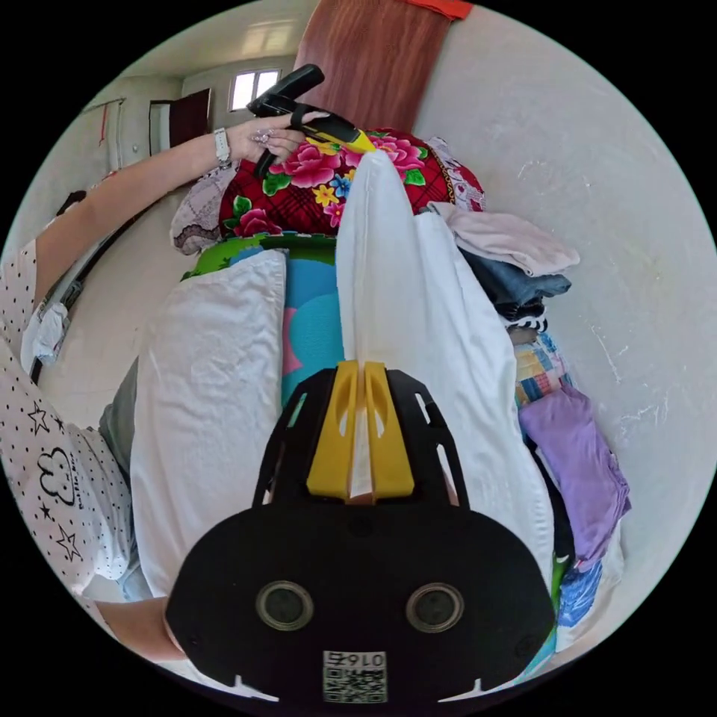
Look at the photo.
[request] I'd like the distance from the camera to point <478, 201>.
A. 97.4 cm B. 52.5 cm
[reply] B
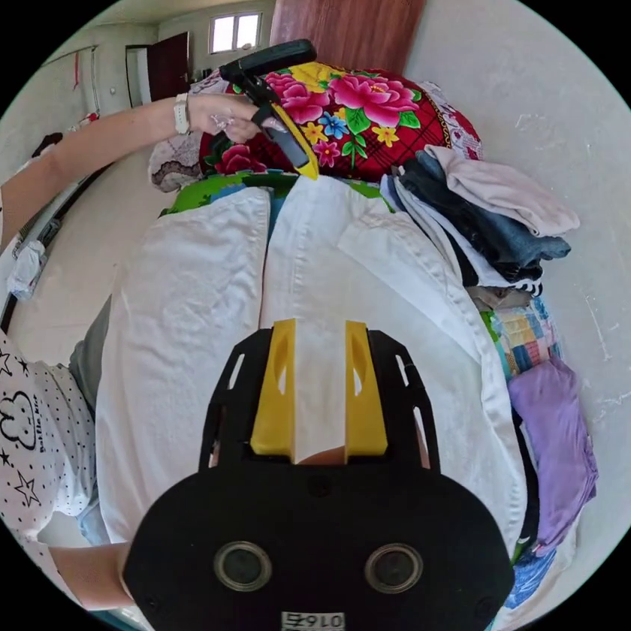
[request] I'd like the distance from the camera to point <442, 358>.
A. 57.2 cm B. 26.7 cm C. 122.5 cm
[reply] B
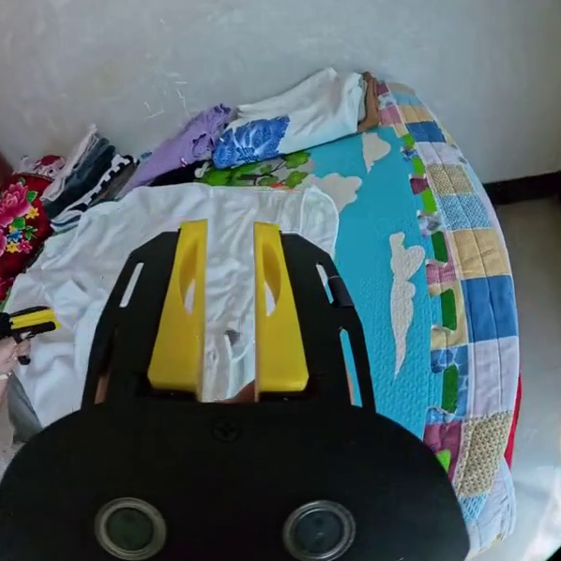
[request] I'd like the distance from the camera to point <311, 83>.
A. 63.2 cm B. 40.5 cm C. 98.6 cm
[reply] A
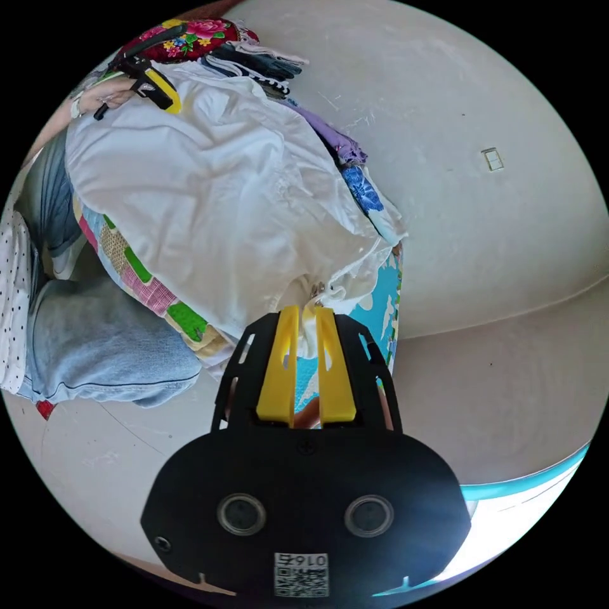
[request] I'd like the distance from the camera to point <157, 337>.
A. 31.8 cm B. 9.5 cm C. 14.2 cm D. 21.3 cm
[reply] D
